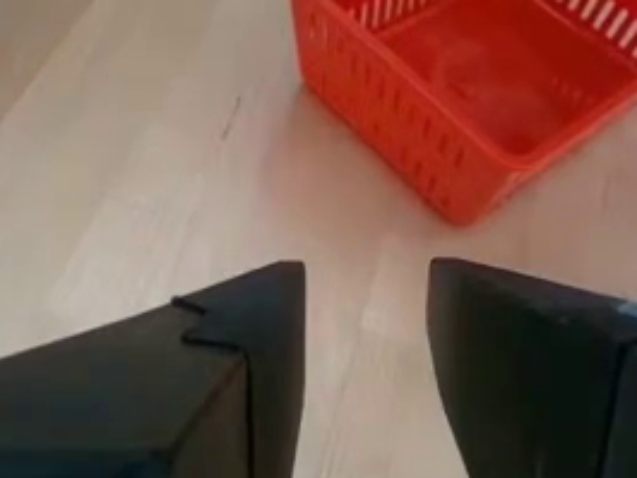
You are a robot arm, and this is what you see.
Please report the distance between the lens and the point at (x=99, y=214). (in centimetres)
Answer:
The point at (x=99, y=214) lies at roughly 26 cm from the camera.
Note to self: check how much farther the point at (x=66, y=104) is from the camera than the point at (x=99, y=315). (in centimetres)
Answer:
The point at (x=66, y=104) sits deeper in the scene than the point at (x=99, y=315), by 5 cm.
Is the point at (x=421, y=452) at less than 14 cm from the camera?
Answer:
no
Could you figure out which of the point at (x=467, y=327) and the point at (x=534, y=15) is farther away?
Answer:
Checking the point at (x=467, y=327) against the point at (x=534, y=15), the farther from the camera turns out to be the point at (x=534, y=15).
